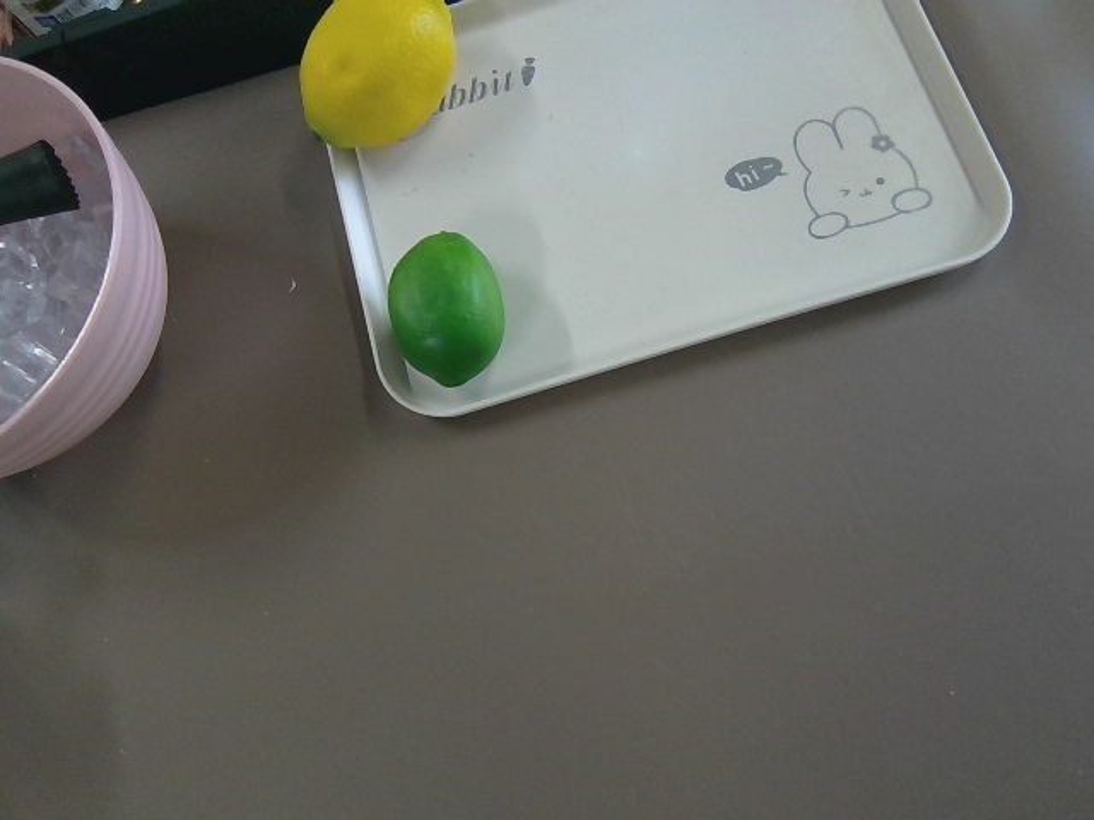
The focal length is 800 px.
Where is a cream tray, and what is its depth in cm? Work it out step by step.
Pixel: (684, 188)
Edge pixels: (349, 242), (948, 63)
Apparent span = sqrt((948 - 349)^2 + (242 - 63)^2) = 625 px
Real span ≈ 30.9 cm
Depth = focal length * real span / apparent span = 800 * 30.9 / 625 = 39.6 cm
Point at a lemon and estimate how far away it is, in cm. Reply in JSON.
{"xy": [378, 72], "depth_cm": 37.4}
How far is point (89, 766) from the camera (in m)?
0.363
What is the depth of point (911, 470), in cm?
35.2
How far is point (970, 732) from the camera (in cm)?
32.4
